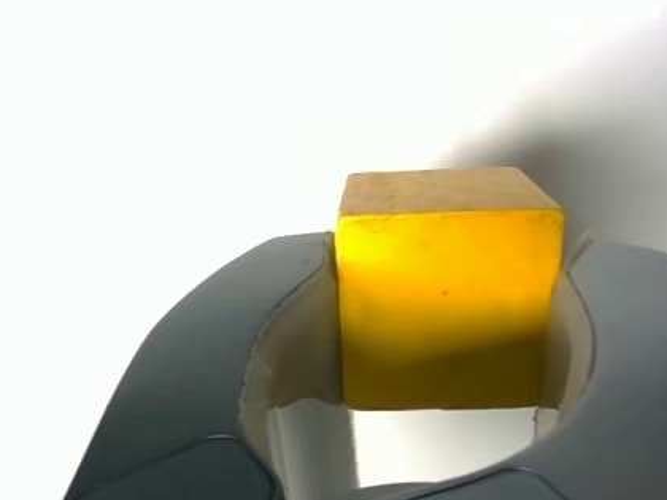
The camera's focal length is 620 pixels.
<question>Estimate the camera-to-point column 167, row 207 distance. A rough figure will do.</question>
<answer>approximately 279 millimetres</answer>
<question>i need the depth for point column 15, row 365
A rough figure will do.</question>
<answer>approximately 315 millimetres</answer>
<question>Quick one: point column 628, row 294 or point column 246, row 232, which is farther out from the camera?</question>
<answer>point column 246, row 232</answer>
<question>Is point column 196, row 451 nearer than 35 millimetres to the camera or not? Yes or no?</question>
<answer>no</answer>
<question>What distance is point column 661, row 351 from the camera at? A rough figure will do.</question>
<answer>approximately 77 millimetres</answer>
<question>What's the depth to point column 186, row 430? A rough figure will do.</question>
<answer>approximately 76 millimetres</answer>
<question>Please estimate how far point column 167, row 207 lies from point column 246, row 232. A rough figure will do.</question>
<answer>approximately 37 millimetres</answer>
